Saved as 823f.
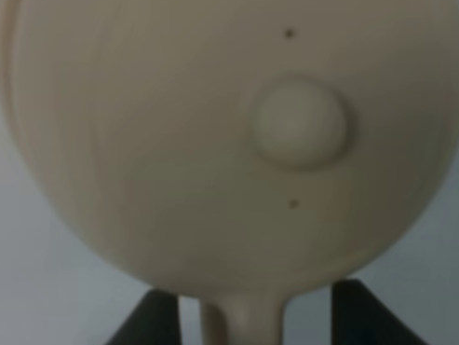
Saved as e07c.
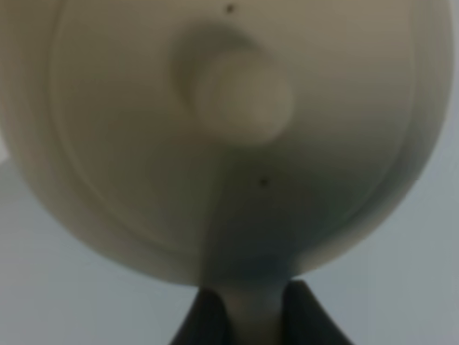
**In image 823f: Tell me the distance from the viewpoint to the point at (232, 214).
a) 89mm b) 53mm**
a

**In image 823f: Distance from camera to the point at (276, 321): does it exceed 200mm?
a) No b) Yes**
a

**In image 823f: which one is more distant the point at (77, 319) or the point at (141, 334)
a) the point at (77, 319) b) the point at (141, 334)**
a

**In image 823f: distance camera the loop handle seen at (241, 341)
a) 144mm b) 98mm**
b

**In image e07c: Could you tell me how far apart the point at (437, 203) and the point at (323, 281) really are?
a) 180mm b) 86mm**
b

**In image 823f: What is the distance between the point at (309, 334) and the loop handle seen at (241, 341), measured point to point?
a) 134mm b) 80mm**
b

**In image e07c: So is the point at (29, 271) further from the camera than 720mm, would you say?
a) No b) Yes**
a

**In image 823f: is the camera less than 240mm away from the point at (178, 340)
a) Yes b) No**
a

